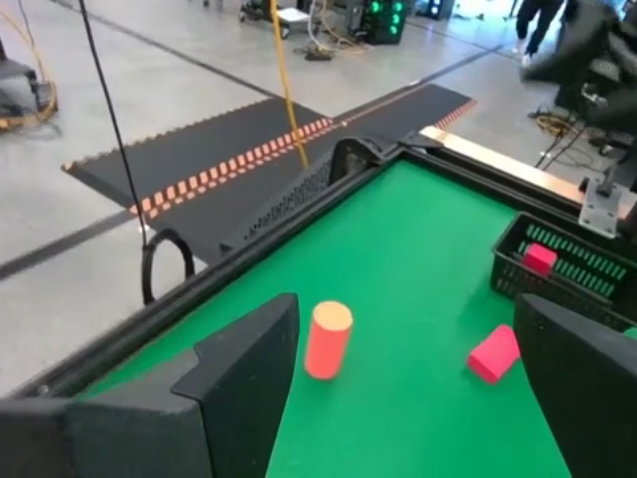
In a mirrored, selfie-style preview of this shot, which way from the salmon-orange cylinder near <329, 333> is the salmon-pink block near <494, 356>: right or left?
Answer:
left
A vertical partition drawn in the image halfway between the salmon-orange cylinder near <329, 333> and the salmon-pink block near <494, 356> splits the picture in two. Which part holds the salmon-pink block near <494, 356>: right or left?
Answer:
right
